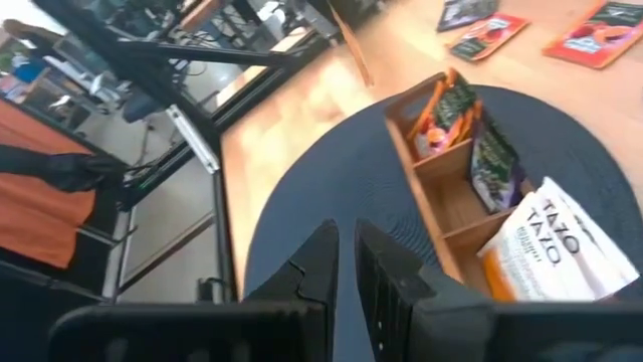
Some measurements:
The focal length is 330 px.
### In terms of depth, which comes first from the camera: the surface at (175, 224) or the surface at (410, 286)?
the surface at (410, 286)

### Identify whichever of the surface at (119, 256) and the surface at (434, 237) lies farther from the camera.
the surface at (119, 256)

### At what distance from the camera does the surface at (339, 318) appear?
roughly 12.1 inches

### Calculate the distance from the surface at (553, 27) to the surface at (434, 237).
roughly 11.6 inches

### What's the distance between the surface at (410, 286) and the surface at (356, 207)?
roughly 12.2 inches

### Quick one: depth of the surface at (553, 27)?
roughly 14.2 inches

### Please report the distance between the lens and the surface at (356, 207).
roughly 14.7 inches

